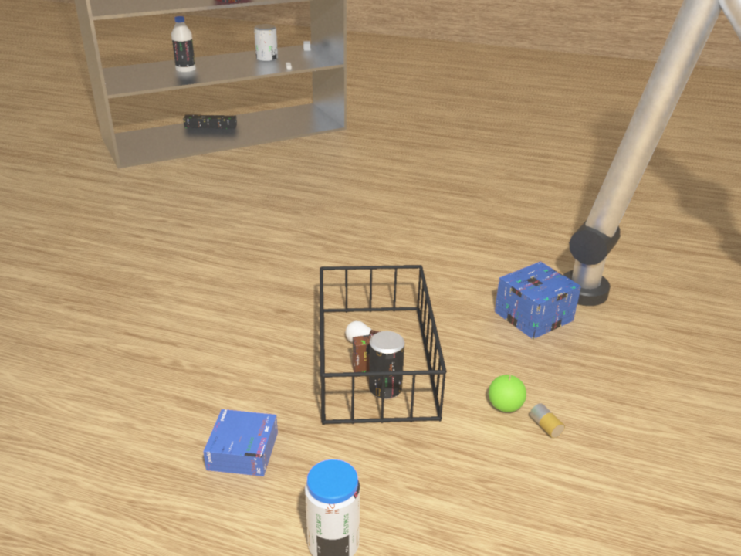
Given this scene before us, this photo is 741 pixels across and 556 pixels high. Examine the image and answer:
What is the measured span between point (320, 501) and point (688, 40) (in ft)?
3.411

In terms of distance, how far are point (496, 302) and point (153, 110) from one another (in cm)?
170.5

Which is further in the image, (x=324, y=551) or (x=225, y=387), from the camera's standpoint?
(x=225, y=387)

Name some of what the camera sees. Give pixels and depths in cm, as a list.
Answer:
- box [241,442]: 122.3 cm

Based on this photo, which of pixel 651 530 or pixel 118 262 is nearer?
pixel 651 530

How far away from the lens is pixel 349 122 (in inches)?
103.87

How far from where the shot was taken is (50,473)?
4.001 ft

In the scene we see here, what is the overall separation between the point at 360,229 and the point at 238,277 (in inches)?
15.27

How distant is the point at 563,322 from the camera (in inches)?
62.73

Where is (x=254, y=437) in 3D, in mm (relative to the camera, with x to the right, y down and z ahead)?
(-201, 276, 1234)

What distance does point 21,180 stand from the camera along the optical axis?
218.0 cm

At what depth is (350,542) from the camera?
1065 millimetres

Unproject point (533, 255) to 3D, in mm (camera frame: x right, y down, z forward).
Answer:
(424, -57, 1854)

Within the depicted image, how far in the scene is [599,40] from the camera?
3.408 metres

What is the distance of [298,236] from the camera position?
1.918m

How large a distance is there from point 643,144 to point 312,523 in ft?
3.210

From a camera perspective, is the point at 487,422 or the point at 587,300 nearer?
the point at 487,422

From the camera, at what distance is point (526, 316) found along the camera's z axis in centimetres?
154.9
